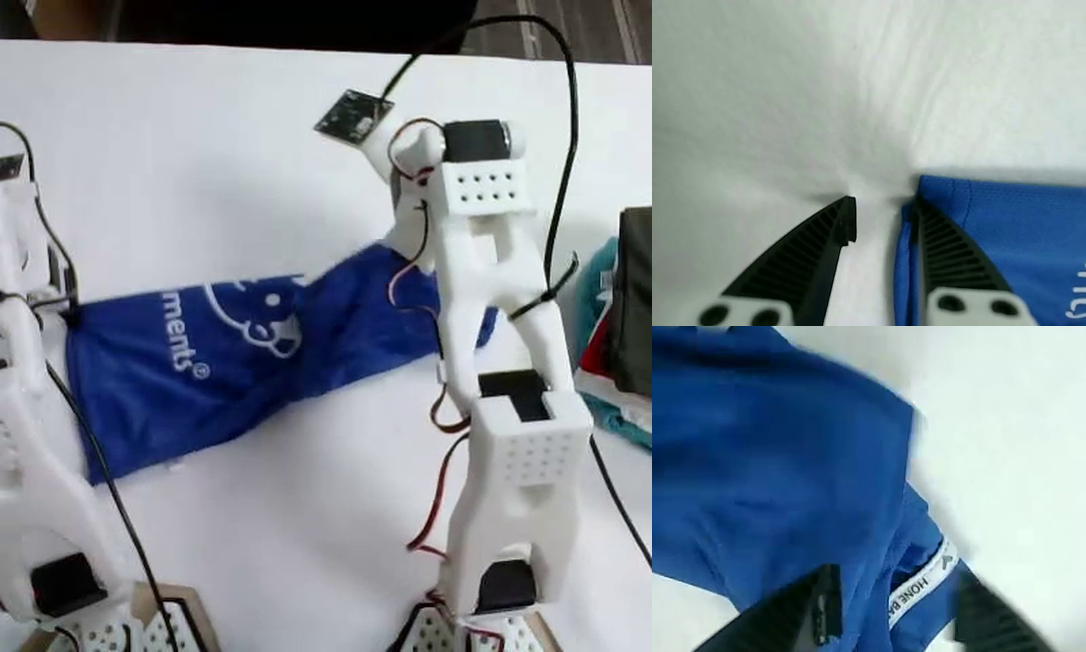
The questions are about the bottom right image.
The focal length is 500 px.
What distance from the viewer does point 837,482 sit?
0.559 ft

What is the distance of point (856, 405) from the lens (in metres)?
0.168

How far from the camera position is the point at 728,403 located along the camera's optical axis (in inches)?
6.62

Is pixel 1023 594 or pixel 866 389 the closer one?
pixel 866 389

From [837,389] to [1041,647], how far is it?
0.106 metres

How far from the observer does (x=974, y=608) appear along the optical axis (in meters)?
0.112

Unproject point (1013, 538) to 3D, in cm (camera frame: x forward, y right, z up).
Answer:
(20.6, 6.0, -2.0)

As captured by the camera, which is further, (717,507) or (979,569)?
(979,569)

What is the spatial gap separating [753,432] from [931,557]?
79 mm

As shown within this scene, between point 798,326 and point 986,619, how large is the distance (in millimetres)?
120

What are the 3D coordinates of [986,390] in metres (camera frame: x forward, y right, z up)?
(0.188, 0.044, 0.037)

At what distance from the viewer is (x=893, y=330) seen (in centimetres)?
17.9

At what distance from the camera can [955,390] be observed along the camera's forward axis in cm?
18.7

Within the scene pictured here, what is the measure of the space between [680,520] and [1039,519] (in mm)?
140

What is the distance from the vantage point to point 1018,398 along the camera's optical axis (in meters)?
0.190

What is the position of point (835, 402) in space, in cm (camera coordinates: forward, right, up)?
(16.8, -1.1, 2.9)

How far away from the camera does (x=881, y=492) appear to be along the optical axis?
0.563 feet

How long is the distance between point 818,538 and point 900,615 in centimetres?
4.7

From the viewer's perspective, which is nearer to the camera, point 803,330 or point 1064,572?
point 803,330

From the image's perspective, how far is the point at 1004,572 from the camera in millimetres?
210

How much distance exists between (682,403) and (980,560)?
0.426 feet
